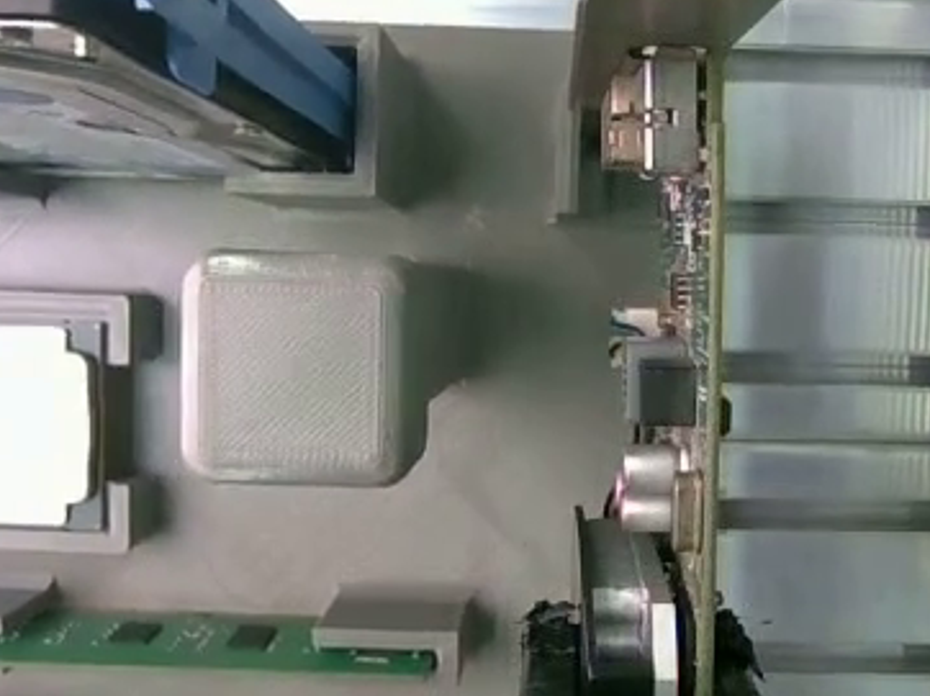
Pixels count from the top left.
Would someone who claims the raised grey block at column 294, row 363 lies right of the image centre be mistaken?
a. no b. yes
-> b.
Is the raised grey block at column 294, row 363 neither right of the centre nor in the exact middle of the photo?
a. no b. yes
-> b.
